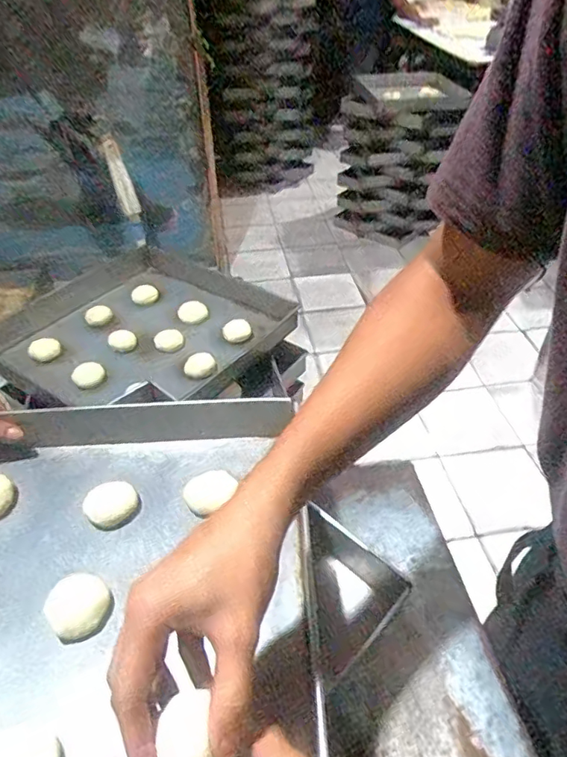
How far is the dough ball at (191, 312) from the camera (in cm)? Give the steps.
Endpoints: (177, 312), (208, 312)
Actual size ≈ 6.8 cm
Apparent size = 208 - 177 = 31 px
Focal length ≈ 520 px
Depth = focal length · actual size / apparent size = 520 · 6.8 / 31 = 114.1 cm
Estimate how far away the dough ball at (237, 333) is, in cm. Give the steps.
Endpoints: (222, 332), (252, 332)
Actual size ≈ 6.2 cm
Apparent size = 252 - 222 = 30 px
Depth = focal length · actual size / apparent size = 520 · 6.2 / 30 = 107.5 cm
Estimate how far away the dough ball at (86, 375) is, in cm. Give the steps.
Endpoints: (70, 376), (106, 376)
Actual size ≈ 6.6 cm
Apparent size = 106 - 70 = 36 px
Depth = focal length · actual size / apparent size = 520 · 6.6 / 36 = 95.3 cm
